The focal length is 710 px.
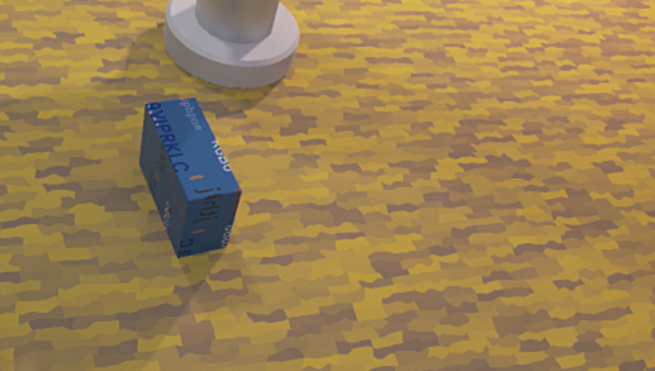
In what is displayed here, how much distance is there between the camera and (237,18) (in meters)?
0.667

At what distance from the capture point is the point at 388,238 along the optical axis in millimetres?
620

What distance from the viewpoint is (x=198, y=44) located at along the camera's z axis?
0.671 meters

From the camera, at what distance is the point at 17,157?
1.863 ft

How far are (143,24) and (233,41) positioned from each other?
10.9cm

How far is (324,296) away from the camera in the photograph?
1.839 feet

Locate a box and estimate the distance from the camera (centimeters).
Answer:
[188, 176], 51.0 centimeters

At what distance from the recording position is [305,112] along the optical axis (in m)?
0.702

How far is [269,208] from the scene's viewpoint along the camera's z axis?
1.989 ft

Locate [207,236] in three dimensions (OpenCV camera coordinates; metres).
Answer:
(-0.093, 0.039, 0.540)

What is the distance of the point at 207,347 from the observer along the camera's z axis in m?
0.502

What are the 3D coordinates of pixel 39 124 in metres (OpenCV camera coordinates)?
(-0.248, -0.053, 0.598)
